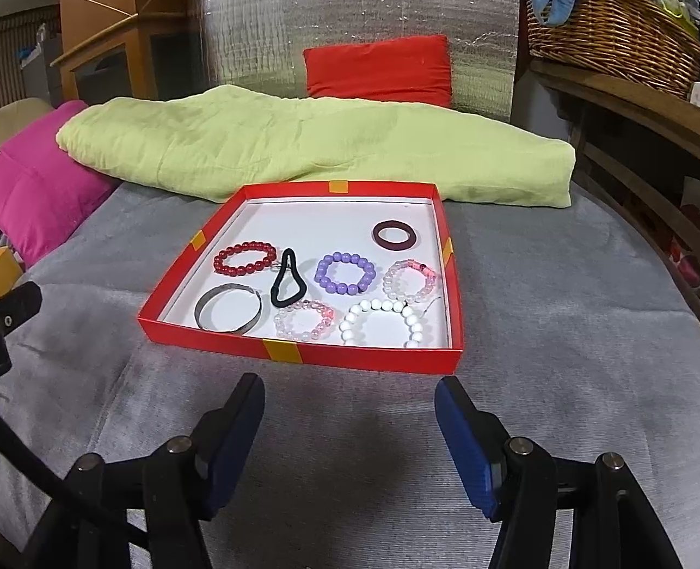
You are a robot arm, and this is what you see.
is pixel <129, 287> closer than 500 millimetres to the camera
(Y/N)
Y
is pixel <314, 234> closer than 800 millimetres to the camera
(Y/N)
Y
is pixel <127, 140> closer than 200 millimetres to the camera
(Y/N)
N
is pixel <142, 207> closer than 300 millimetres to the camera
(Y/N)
N
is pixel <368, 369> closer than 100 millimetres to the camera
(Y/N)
N
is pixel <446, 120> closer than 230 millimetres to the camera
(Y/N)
N
